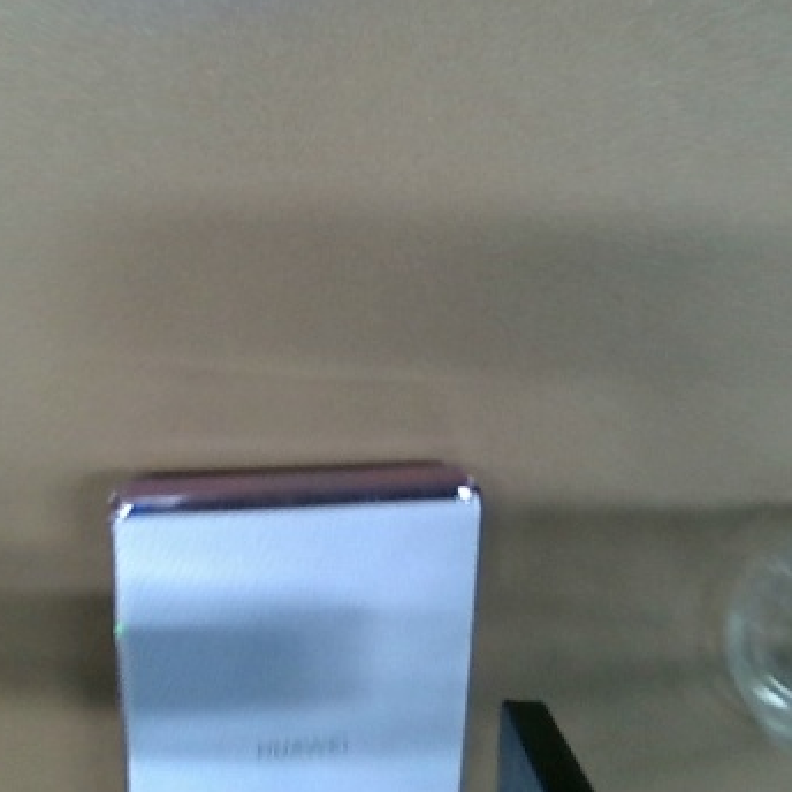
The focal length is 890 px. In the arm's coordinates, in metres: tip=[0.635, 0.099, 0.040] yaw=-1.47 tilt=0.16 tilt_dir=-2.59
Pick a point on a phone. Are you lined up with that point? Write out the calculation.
Phone: at (298, 659)
Spot straight below the gripper: (244, 645)
Gap right in the image ≈ 0.012 m
Gap up in the image ≈ -0.004 m
Image right, in the arm's axes = (cos(yaw), sin(yaw)) = (cos(-1.47), sin(-1.47)) = (0.101, -0.995)
Image up, in the arm's axes = (-sin(yaw), cos(yaw)) = (0.995, 0.101)
Move = gap right × image right + gap up × image up = 0.012 × (0.101, -0.995) + (-0.004) × (0.995, 0.101) = (-0.003, -0.012) m
Target = tip + move = (0.635, 0.099) + (-0.003, -0.012) = (0.632, 0.087) m
Length of the move = √((-0.003)² + (-0.012)²) = 0.012 m
Lined up (within 0.02 m)? 0.012 < 0.02, so yes
